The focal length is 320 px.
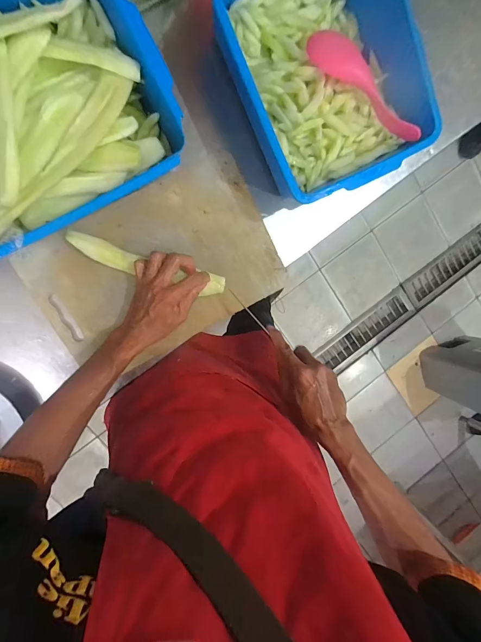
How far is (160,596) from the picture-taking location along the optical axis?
0.17 m

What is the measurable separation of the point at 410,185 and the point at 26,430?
163.4 cm

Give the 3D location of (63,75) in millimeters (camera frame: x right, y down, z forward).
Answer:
(-207, -287, 373)

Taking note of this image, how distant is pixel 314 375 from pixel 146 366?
273mm

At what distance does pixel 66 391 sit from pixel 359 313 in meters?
1.38

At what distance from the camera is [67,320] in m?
0.48

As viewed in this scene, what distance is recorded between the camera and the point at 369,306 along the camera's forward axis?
152.6 cm

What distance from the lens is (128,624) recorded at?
15.8cm

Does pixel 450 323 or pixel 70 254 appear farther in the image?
pixel 450 323

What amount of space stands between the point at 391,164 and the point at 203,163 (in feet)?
0.87

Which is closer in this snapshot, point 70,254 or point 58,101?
point 58,101

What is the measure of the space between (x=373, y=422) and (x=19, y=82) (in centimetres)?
167.6

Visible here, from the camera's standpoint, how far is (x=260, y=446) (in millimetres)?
319

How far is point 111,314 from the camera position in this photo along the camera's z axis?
486 mm

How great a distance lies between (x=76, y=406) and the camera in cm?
38.2

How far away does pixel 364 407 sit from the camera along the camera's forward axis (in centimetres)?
156.1

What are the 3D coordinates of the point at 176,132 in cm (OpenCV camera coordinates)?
(-7.7, -22.5, 38.0)

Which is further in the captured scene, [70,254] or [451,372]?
[451,372]

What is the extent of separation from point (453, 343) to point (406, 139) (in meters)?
1.37

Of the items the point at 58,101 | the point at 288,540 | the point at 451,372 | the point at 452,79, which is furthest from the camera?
the point at 451,372

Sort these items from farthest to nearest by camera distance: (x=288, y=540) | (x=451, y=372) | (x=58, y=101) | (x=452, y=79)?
(x=451, y=372) → (x=452, y=79) → (x=58, y=101) → (x=288, y=540)

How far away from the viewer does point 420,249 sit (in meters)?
1.54

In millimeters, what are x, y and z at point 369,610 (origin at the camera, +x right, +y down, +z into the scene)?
(75, 167, 184)
